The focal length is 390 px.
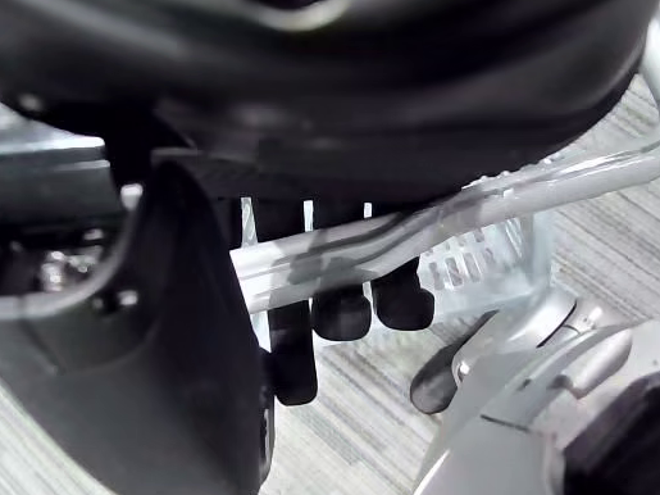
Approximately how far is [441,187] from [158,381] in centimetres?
5.9

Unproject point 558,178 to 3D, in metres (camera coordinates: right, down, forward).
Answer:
(0.058, -0.017, 0.095)

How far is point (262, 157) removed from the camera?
2.30 inches

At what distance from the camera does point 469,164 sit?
0.07 m

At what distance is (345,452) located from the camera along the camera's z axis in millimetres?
610

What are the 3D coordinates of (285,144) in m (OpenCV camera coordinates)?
(-0.006, -0.015, 0.057)

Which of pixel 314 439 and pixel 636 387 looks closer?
pixel 636 387

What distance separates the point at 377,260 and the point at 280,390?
4.9cm

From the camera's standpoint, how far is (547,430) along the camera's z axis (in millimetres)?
110

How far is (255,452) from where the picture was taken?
7.8 cm

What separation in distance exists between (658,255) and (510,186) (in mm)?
622

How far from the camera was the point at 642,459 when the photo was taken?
93mm

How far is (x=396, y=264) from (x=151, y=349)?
0.07 m

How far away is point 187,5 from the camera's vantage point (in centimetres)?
4.3

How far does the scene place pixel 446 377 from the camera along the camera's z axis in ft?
1.87

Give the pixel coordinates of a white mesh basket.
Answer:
(485, 260)

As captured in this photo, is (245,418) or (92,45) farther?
(245,418)

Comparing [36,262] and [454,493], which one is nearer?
[36,262]
